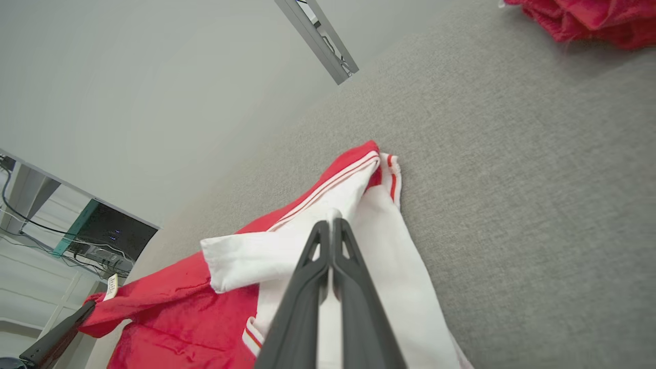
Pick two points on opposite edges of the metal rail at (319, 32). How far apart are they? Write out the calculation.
True size ≈ 6.9 cm
Edges: (306, 42), (331, 24)
Size in the image = √((331 - 306)² + (42 - 24)²) = 31 px
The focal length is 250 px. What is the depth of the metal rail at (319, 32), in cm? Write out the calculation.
Depth = focal length × true size / size in the image = 250 × 6.9 / 31 = 55.6 cm
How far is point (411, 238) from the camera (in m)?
0.159
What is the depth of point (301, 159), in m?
0.306
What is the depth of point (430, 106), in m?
0.211
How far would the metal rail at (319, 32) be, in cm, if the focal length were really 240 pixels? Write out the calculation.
Depth = focal length × true size / size in the image = 240 × 6.9 / 31 = 53.4 cm
